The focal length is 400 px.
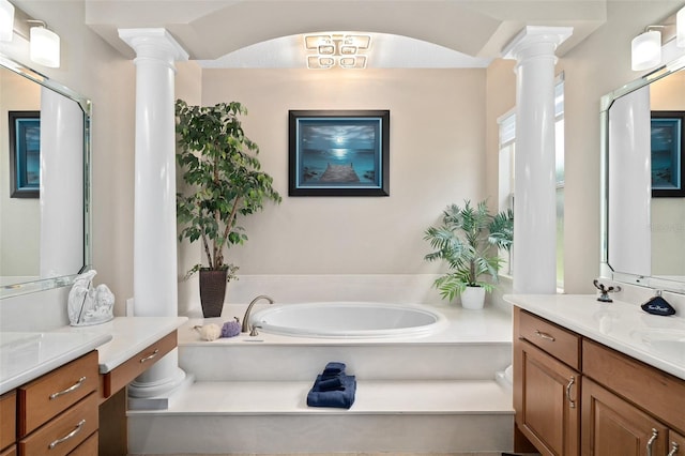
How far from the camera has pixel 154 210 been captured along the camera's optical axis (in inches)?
89.0

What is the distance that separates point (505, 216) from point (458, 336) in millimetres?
1339

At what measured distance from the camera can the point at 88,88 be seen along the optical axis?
221 centimetres

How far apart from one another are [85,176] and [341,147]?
2330 mm

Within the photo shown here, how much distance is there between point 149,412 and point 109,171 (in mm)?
1399

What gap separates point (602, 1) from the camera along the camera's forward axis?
84.7 inches

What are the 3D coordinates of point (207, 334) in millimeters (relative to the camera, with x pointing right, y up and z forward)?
(-896, -704, 2656)

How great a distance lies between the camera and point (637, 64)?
189cm

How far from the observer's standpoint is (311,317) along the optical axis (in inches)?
142

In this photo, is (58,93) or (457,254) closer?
(58,93)

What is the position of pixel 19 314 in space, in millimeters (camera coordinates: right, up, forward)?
(-1409, -376, 1753)

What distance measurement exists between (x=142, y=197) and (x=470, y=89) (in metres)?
3.18

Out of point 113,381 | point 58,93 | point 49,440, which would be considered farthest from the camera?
point 58,93

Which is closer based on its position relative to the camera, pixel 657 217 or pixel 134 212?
pixel 657 217

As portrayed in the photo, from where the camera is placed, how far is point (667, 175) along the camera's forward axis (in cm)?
174

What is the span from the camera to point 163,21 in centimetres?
219

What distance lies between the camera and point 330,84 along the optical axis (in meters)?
3.95

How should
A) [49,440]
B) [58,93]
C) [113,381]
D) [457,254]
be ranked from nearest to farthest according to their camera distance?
[49,440], [113,381], [58,93], [457,254]

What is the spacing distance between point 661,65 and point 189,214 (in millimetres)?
3142

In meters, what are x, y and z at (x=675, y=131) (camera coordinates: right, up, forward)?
(1.41, 0.41, 1.69)

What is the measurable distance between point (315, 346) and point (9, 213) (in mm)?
1717

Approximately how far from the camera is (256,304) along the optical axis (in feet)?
12.4
